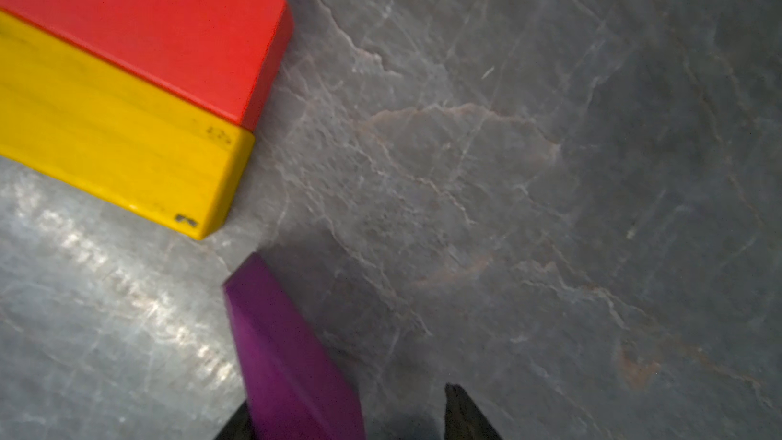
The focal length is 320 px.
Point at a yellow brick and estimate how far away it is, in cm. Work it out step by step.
Location: (53, 109)
Edges: (75, 185), (124, 71)
Size in the image = sqrt((124 - 75)**2 + (185 - 71)**2) = 124 px
Real size ~ 2.8 cm
Distance = focal length * real size / size in the image = 320 * 2.8 / 124 = 7.2 cm
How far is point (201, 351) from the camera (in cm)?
10.0
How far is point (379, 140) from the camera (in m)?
0.10
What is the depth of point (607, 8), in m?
0.10
